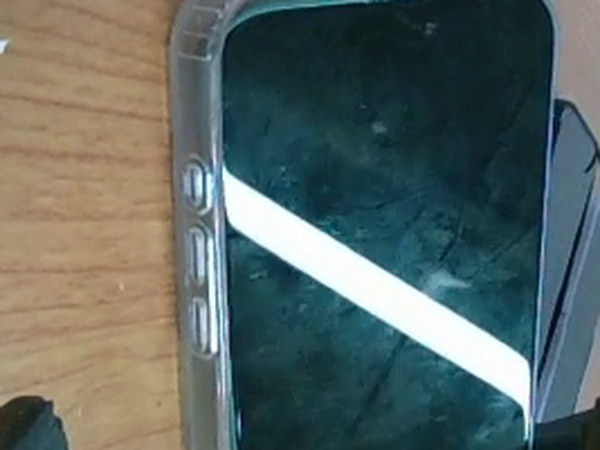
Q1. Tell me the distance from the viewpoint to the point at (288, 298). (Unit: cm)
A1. 17 cm from the camera.

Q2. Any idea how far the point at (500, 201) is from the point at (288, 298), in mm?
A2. Straight line: 48 mm.

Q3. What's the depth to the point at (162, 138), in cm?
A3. Maybe 15 cm.

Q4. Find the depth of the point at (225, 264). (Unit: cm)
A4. Looks like 16 cm.

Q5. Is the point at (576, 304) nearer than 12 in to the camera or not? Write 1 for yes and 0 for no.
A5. 0

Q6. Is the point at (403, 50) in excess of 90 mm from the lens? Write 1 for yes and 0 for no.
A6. 1

